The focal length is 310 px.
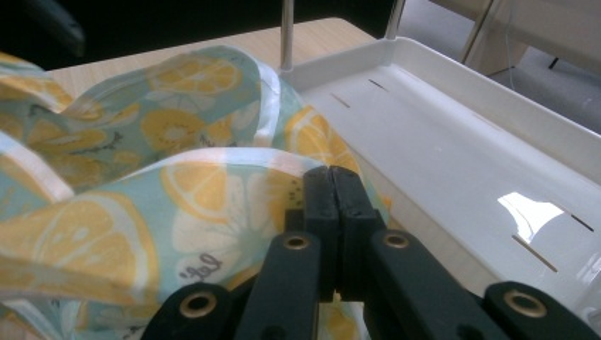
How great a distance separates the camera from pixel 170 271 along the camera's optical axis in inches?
3.45

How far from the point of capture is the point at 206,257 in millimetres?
91

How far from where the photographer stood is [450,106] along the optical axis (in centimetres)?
37.9

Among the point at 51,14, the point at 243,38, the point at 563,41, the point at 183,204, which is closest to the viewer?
the point at 183,204

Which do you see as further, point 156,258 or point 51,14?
point 51,14

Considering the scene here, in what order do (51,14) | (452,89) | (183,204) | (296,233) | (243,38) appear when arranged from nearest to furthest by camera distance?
(296,233) < (183,204) < (51,14) < (452,89) < (243,38)

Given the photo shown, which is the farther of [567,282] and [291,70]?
[291,70]

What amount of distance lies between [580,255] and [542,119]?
139mm

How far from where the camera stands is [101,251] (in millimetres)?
88

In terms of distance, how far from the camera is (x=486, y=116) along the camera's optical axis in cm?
36.0

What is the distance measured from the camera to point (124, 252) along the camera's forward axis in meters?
0.088

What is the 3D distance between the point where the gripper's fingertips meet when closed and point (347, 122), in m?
0.251

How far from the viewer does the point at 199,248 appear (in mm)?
91

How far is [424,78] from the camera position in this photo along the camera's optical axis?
0.411 meters

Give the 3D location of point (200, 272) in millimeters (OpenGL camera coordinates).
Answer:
(-29, -30, -89)

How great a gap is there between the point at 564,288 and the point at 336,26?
532 mm

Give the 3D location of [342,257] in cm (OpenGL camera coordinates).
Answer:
(1.1, -2.2, -7.7)

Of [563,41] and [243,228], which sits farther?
[563,41]

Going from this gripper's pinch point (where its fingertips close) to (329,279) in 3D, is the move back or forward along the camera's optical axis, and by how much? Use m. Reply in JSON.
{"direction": "back", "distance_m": 0.036}

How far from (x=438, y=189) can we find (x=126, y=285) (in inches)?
10.85

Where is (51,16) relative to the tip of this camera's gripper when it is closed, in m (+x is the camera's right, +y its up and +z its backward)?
(-0.174, 0.109, -0.092)

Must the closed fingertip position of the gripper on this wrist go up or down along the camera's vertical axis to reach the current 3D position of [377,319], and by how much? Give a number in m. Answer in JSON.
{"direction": "down", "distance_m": 0.027}

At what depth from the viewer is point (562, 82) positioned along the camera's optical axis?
1.766m

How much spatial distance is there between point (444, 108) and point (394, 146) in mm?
103

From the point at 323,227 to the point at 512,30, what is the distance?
1.654 metres

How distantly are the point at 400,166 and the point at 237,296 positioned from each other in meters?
0.276

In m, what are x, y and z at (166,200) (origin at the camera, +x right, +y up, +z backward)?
(-0.042, -0.010, -0.096)
